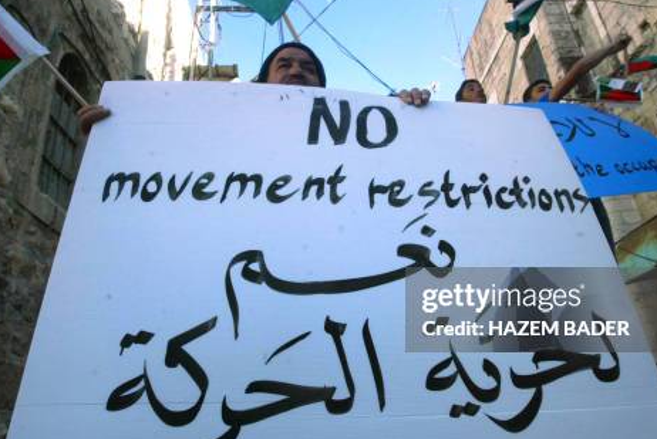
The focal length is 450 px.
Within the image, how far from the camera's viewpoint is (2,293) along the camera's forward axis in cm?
290

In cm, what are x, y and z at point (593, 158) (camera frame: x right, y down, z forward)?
(150, -35, 255)

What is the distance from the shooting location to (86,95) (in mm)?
4481

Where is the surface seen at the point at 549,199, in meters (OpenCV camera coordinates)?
(0.80, -0.07, 1.64)

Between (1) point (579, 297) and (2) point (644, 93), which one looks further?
(2) point (644, 93)

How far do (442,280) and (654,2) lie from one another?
26.7 ft

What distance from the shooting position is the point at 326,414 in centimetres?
118

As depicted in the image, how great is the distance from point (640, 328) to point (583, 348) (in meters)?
0.20

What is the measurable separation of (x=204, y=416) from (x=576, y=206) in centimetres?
141

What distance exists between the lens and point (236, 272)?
53.4 inches

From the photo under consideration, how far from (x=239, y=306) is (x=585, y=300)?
109 centimetres

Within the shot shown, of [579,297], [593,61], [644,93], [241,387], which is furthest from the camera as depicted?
[644,93]

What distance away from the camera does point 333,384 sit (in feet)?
4.01

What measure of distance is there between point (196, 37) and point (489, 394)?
1148cm

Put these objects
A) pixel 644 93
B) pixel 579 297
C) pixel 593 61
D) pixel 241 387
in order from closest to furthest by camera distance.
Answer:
pixel 241 387 < pixel 579 297 < pixel 593 61 < pixel 644 93

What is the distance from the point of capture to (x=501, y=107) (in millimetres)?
1871

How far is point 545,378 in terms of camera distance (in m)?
1.29

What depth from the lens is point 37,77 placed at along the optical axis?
3446 millimetres

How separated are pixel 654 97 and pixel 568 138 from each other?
20.5 ft

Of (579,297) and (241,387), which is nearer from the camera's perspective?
(241,387)

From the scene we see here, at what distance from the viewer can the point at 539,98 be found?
367 centimetres

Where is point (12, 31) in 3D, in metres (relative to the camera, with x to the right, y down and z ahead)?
(-1.18, -0.70, 1.66)

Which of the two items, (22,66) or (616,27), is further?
(616,27)
